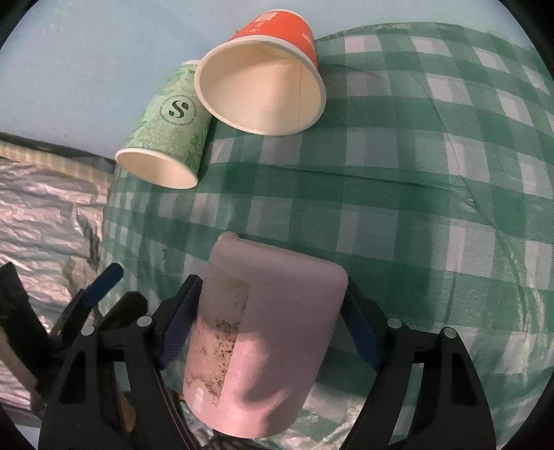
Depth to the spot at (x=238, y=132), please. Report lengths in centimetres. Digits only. 18.4
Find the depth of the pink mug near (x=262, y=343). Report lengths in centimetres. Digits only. 7.3
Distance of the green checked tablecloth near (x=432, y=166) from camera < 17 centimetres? Yes
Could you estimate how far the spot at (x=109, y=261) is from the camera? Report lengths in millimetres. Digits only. 326
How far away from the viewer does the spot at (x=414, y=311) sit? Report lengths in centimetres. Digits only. 9.3
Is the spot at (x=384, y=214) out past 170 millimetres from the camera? No
